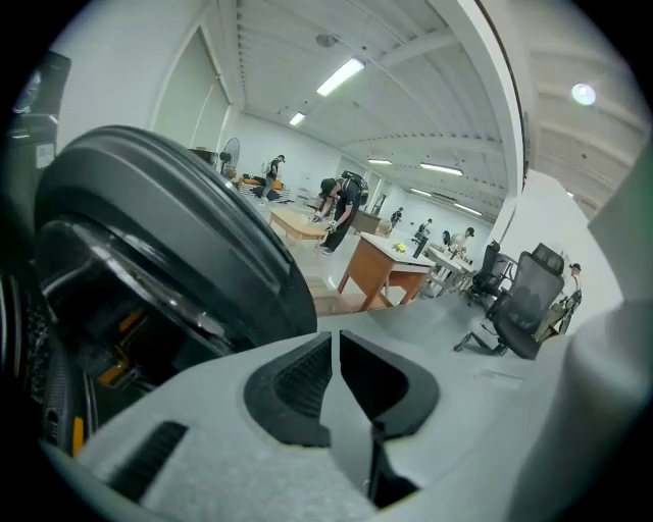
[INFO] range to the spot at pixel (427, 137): 2442 millimeters
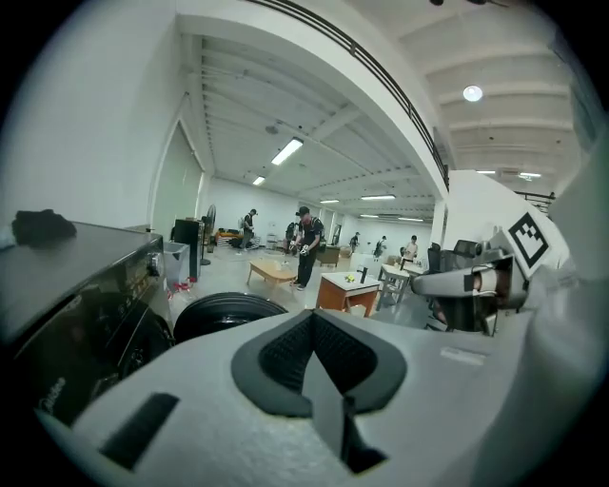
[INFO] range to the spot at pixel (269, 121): 1953 millimeters
